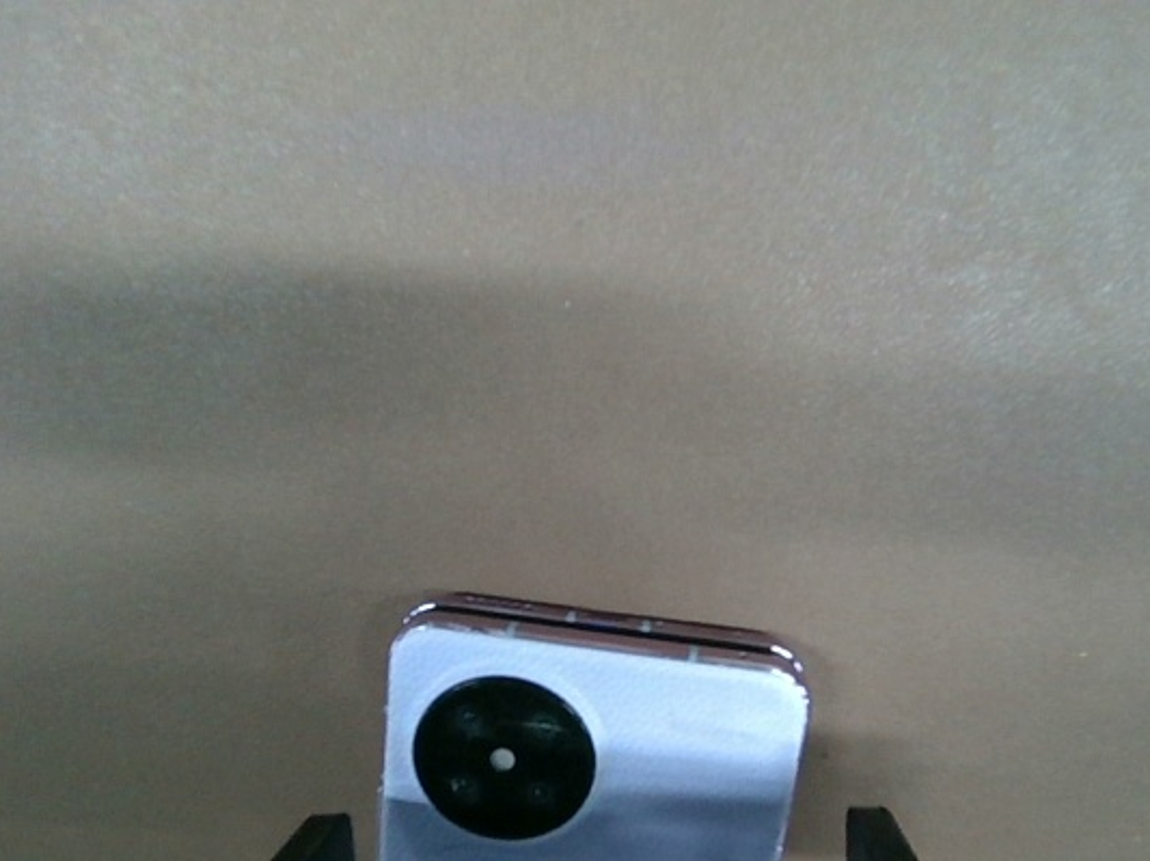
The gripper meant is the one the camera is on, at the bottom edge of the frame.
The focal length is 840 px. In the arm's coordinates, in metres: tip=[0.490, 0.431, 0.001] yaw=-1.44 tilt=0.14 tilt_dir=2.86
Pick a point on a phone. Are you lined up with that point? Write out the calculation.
Phone: pixel (592, 767)
Going straight down, the gripper lands at: (602, 825)
Error right in the picture: about 0.000 m
Error up in the picture: about 0.022 m
Picture right, in the arm's axes = (cos(yaw), sin(yaw)) = (cos(-1.44), sin(-1.44)) = (0.130, -0.991)
Picture up, in the arm's axes = (-sin(yaw), cos(yaw)) = (0.991, 0.130)
Move = error right * picture right + error up * picture up = 0.000 * (0.130, -0.991) + 0.022 * (0.991, 0.130) = (0.022, 0.003) m
Goal = tip + move = (0.490, 0.431) + (0.022, 0.003) = (0.512, 0.434) m
Length of the move = sqrt(0.022^2 + 0.003^2) = 0.022 m
Lined up (within 0.02 m)? 0.022 >= 0.02, so no
